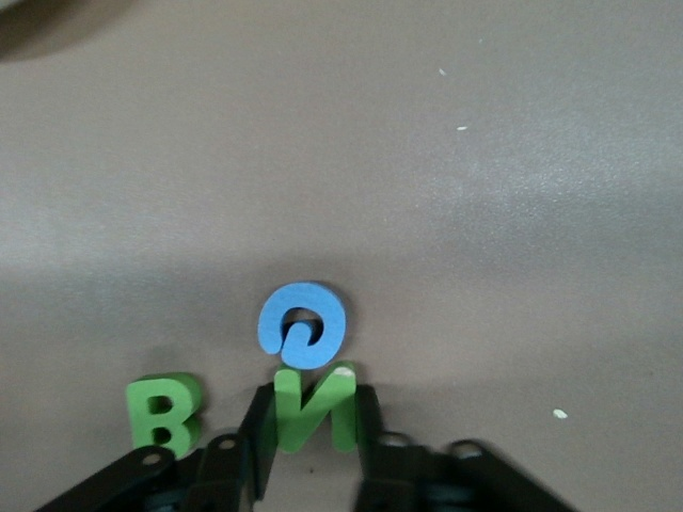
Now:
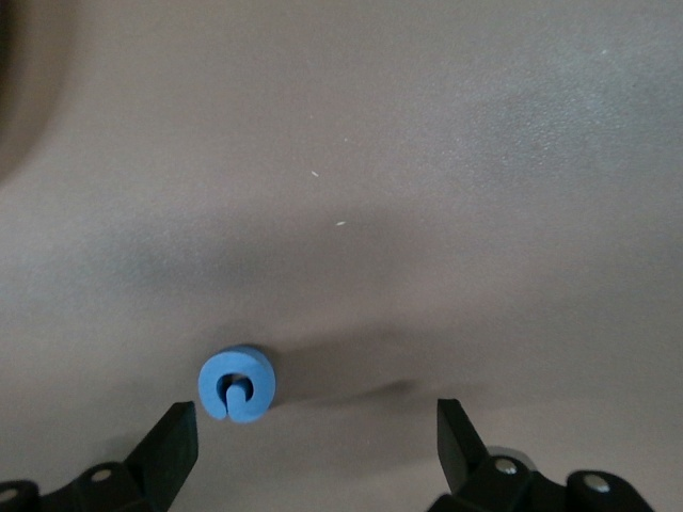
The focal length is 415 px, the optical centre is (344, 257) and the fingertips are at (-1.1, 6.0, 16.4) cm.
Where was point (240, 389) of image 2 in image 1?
[306, 330]
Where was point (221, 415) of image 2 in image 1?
[273, 350]
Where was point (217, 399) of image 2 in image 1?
[277, 330]
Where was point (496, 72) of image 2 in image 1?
out of view
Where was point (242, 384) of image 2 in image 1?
[310, 325]
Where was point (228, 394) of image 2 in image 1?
[291, 330]
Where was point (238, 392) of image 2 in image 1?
[303, 331]
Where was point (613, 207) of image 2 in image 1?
out of view
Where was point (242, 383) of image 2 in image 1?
[310, 324]
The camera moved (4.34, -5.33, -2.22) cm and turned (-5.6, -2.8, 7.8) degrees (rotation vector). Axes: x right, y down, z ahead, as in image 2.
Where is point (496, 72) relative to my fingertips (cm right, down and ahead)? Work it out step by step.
Same point in image 1: out of view, so can't triangulate
Estimated depth ≈ 15.1 cm
Right of the camera = (x − centre x) × depth ÷ focal length = (496 − 344) × 15.1 ÷ 415 = 5.5 cm
Down from the camera = (y − centre y) × depth ÷ focal length = (72 − 257) × 15.1 ÷ 415 = -6.7 cm
Offset = (right, down, depth) − fingertips = (5.5, -6.7, 15.1) − (-1.1, 6.0, 16.4) = (6.6, -12.7, -1.3) cm
Between the fingers? no
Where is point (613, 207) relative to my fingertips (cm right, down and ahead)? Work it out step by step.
Same point in image 1: out of view, so can't triangulate
Estimated depth ≈ 15.4 cm
Right of the camera = (x − centre x) × depth ÷ focal length = (613 − 344) × 15.4 ÷ 415 = 10.0 cm
Down from the camera = (y − centre y) × depth ÷ focal length = (207 − 257) × 15.4 ÷ 415 = -1.9 cm
Offset = (right, down, depth) − fingertips = (10.0, -1.9, 15.4) − (-1.1, 6.0, 16.4) = (11.1, -7.9, -1.0) cm
Between the fingers? no
